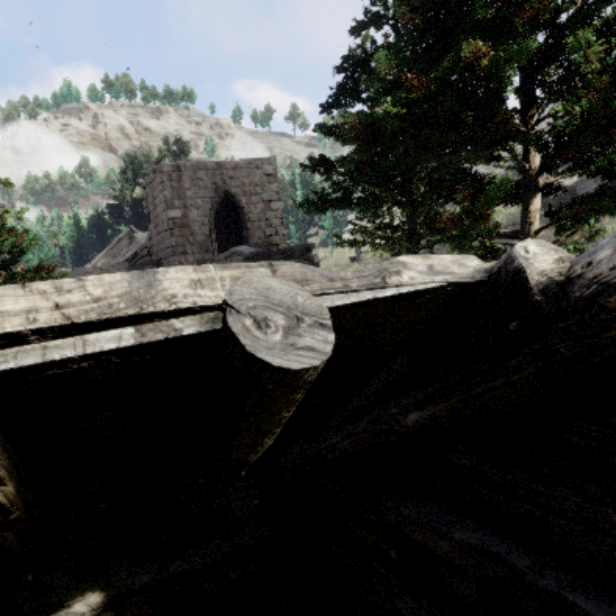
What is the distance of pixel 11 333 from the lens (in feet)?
3.28

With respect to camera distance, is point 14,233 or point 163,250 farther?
point 163,250

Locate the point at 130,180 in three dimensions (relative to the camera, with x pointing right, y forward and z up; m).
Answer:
(-21.52, 60.00, 14.95)

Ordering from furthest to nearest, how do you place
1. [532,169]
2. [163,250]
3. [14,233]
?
[163,250], [14,233], [532,169]

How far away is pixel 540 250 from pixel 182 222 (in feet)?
77.0

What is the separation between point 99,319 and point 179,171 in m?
24.2

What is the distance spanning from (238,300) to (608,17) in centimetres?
886

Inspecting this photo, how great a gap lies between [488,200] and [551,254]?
5.18 metres

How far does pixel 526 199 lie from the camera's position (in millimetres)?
8473

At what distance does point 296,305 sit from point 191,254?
23560 millimetres

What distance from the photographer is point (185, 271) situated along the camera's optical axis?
49.8 inches

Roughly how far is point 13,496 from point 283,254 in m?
22.2

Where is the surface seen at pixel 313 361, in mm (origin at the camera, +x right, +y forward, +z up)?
(6, 1176, -131)

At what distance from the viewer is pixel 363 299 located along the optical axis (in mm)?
1448

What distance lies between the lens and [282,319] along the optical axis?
123 centimetres

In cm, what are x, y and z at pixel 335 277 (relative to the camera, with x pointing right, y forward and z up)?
(7, 146, 8)

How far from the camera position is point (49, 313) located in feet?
3.45

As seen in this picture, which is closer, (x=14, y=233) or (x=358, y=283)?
(x=358, y=283)

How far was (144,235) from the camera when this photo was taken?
115 ft

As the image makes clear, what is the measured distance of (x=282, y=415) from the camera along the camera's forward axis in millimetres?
1411

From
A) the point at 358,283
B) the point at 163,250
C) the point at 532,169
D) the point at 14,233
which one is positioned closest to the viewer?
the point at 358,283

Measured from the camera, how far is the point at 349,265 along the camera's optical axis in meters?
48.1
